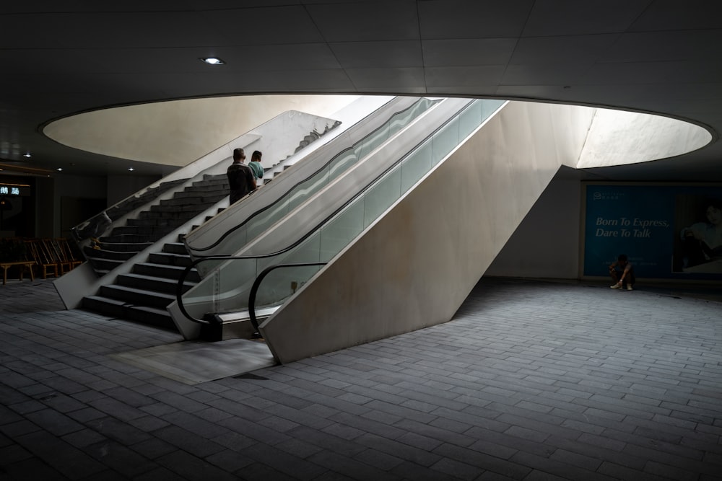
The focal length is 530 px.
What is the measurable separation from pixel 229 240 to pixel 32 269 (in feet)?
25.4

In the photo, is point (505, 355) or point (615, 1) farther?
point (505, 355)

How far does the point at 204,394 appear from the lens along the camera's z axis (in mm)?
4543

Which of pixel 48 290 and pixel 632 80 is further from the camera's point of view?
pixel 48 290

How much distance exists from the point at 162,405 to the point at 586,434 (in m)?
3.28

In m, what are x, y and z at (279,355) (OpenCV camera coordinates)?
(-0.86, 1.21, 5.57)

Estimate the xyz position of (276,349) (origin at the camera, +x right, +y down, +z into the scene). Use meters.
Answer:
(-0.89, 1.14, 5.53)

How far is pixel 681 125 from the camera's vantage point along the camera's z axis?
938 centimetres

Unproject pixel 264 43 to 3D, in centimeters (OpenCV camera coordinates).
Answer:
(-79, -161, 430)

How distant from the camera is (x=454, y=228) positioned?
8.28 metres

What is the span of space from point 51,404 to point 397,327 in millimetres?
4283

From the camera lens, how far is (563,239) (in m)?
15.0

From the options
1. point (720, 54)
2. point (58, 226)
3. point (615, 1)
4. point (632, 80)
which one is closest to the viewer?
point (615, 1)

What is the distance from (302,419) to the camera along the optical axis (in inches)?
158

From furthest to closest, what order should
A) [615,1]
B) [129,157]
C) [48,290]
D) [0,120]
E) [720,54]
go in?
[129,157] > [48,290] > [0,120] > [720,54] > [615,1]

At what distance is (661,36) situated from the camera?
3.71 meters

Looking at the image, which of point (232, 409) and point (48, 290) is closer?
point (232, 409)

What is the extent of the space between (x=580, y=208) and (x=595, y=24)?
1229 cm

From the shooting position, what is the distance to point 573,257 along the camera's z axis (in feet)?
49.3

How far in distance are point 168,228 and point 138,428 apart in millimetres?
7238

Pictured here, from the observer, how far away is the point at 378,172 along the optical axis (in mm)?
8867

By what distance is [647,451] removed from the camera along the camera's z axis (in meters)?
3.62

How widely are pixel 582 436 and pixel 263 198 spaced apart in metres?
6.80
